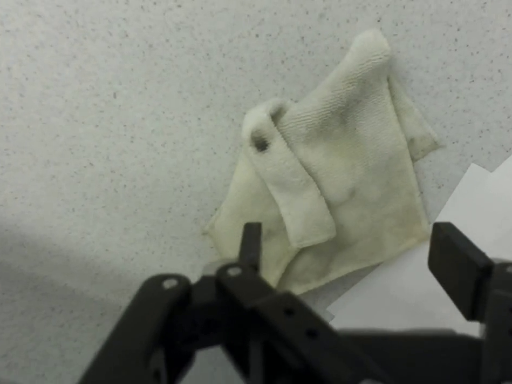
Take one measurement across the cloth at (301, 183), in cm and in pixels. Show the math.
True size ≈ 19.2 cm
Endpoints: (206, 232), (424, 121)
Size in the image = sqrt((424 - 206)^2 + (232 - 121)^2) = 245 px
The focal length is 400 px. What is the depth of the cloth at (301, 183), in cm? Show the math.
Depth = focal length * true size / size in the image = 400 * 19.2 / 245 = 31.3 cm
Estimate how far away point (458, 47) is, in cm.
26.5
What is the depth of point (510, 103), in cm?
27.8
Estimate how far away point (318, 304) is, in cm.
36.0
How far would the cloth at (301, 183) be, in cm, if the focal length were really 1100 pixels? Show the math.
Depth = focal length * true size / size in the image = 1100 * 19.2 / 245 = 86.2 cm
